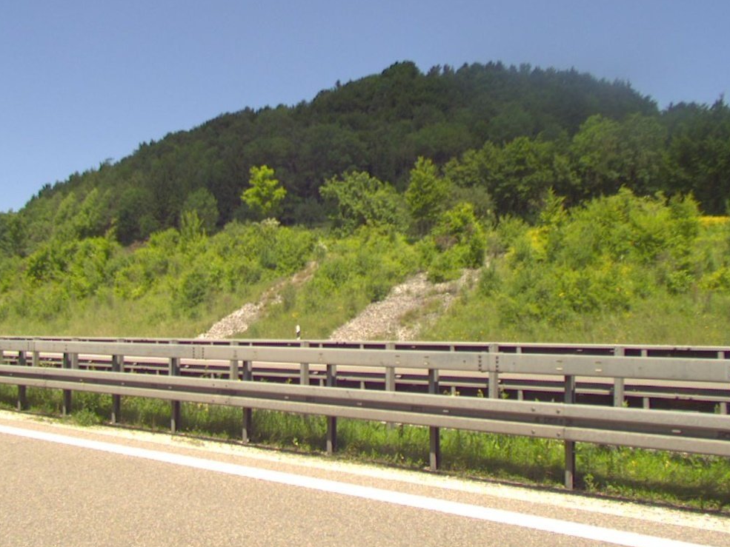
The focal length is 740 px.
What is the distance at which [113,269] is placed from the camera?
55.7 meters

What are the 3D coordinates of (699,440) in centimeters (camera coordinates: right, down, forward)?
(252, 125, 601)

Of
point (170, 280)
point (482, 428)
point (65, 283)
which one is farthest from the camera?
point (65, 283)

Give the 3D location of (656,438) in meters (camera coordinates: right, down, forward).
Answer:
(2.25, 1.26, 6.12)

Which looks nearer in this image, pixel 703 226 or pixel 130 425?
pixel 130 425

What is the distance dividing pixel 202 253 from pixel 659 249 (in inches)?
1247

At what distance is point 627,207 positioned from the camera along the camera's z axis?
1527 inches

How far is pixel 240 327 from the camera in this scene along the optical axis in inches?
1600

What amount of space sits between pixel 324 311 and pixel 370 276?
10.3 feet

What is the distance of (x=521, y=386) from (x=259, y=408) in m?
2.92

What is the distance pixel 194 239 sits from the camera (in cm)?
5546

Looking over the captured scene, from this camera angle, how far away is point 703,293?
98.8 feet

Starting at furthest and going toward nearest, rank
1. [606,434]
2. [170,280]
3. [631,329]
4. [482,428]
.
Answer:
[170,280]
[631,329]
[482,428]
[606,434]

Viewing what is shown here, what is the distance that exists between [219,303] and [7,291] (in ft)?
102

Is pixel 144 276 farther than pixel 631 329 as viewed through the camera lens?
Yes

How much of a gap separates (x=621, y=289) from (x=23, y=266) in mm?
55602

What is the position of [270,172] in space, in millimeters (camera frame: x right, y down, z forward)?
(-7054, -7188, 54322)

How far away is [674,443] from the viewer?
606cm

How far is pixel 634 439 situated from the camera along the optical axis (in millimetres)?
6194

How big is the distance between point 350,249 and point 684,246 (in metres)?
20.1

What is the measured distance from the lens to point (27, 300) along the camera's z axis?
59159 millimetres

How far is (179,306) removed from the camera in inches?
1799
